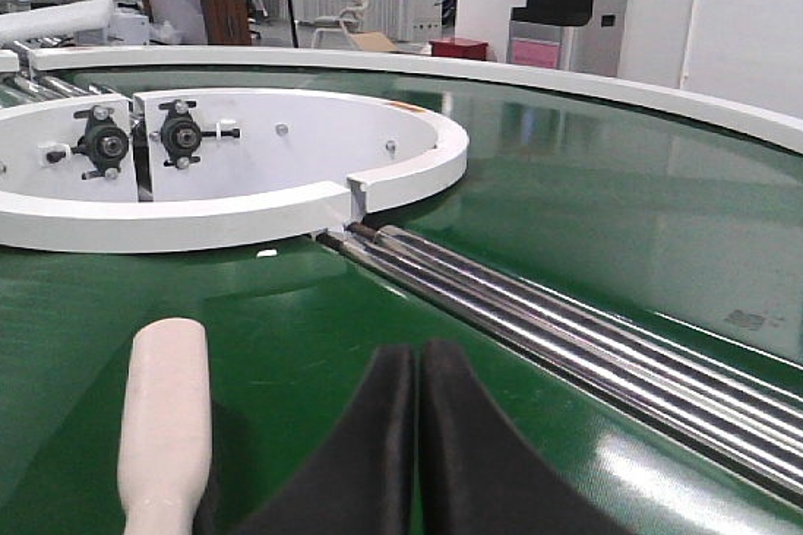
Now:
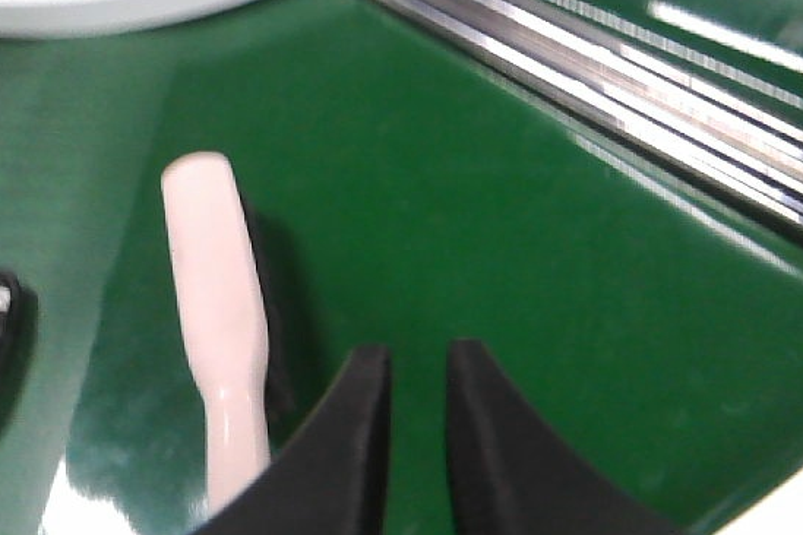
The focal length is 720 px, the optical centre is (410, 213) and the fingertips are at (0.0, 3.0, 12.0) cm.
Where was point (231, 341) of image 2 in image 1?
[171, 457]
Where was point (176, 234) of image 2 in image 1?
[136, 374]
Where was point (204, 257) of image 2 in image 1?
[160, 393]
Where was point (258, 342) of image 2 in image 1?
[199, 466]
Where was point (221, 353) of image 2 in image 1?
[157, 466]
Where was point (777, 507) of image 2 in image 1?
out of view
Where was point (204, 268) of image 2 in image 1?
[157, 401]
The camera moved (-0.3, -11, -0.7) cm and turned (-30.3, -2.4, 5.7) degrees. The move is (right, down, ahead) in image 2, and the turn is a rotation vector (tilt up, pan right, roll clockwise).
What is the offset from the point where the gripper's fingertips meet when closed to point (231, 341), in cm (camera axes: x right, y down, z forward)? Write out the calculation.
Match in image 1: (171, 457)
Lens distortion: small
With the camera's turn undone = (171, 457) rotated by (30.3, 2.4, -5.7) degrees = (219, 86)
Shift in y = 86 - 341 = -255 px
Pixels from centre = 86 - 213 = -127 px
Depth = (focal length · move down - pixels from centre · move ahead) / shift = (720 · (-11) - (-127) · (-0.7)) / (-255) = (-7920 - 88.9) / (-255) = -8008.9 / (-255) = 31.4 cm
Right of the camera = (x - centre x) · depth / focal length = (231 - 410) · 31.4 / 720 = -7.8 cm
Down from the camera = (y - centre y) · depth / focal length = (341 - 213) · 31.4 / 720 = 5.6 cm
From the fingertips = (right, down, depth) - fingertips = (-7.8, 5.6, 31.4) - (0.0, 3.0, 12.0) = (-7.8, 2.6, 19.4) cm
Is that point where the fingertips would close? no
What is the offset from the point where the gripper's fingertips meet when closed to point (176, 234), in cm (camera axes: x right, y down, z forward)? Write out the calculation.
Match in image 1: (136, 374)
Lens distortion: small
With the camera's turn undone = (136, 374) rotated by (30.3, 2.4, -5.7) degrees = (165, 10)
Shift in y = 10 - 234 = -224 px
Pixels from centre = 10 - 213 = -203 px
Depth = (focal length · move down - pixels from centre · move ahead) / shift = (720 · (-11) - (-203) · (-0.7)) / (-224) = (-7920 - 142.1) / (-224) = -8062.1 / (-224) = 36.0 cm
Right of the camera = (x - centre x) · depth / focal length = (176 - 410) · 36.0 / 720 = -11.7 cm
Down from the camera = (y - centre y) · depth / focal length = (234 - 213) · 36.0 / 720 = 1.1 cm
From the fingertips = (right, down, depth) - fingertips = (-11.7, 1.1, 36.0) - (0.0, 3.0, 12.0) = (-11.7, -1.9, 24.0) cm
Is that point where the fingertips would close? no
